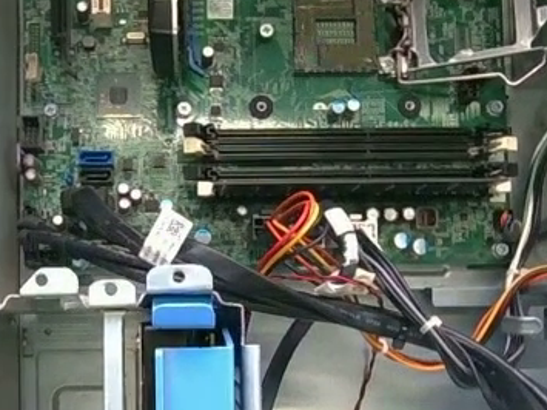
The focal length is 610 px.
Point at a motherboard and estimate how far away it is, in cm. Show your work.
Pixel: (208, 76)
Edge pixels: (22, 94), (504, 94)
Size in pixels = 504 - 22 = 482 px
True size ~ 24.2 cm
Distance from the camera = focal length * true size / size in pixels = 610 * 24.2 / 482 = 30.6 cm
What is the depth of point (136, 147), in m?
0.303
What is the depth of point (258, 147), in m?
0.297
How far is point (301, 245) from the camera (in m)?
0.256
